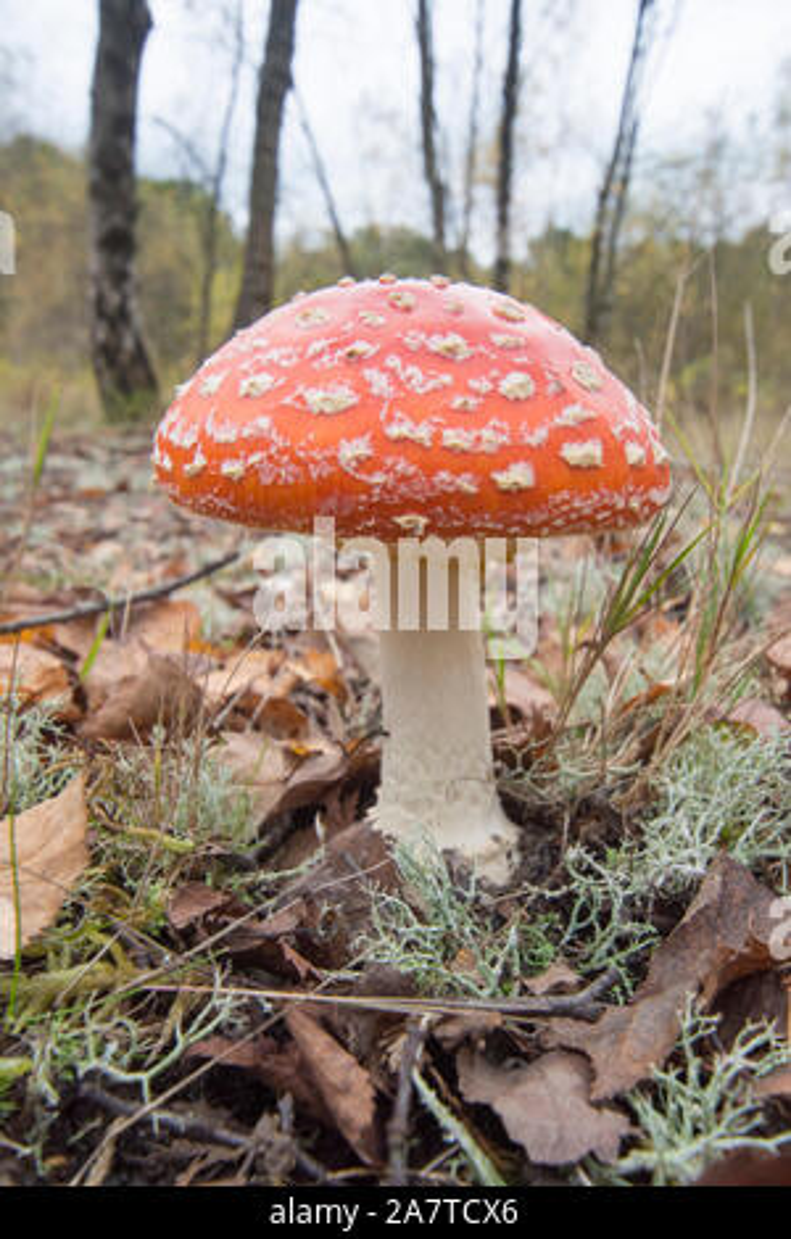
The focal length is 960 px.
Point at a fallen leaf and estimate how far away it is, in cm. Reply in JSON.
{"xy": [678, 976], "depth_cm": 19.5}
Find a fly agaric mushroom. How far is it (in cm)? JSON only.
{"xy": [417, 467], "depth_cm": 18.7}
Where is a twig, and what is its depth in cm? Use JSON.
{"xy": [431, 1008], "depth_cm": 18.9}
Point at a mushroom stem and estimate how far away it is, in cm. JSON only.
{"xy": [441, 747], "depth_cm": 26.2}
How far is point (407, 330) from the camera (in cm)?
20.4
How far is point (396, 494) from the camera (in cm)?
18.8
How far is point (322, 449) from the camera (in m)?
0.19
